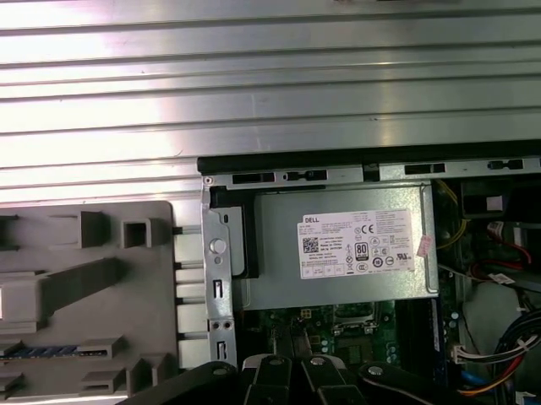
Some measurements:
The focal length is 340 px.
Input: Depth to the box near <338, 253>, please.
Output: 223 mm
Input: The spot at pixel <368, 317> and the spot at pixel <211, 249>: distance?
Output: 227 mm
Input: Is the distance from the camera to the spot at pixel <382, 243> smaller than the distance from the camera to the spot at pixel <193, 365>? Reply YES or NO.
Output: YES
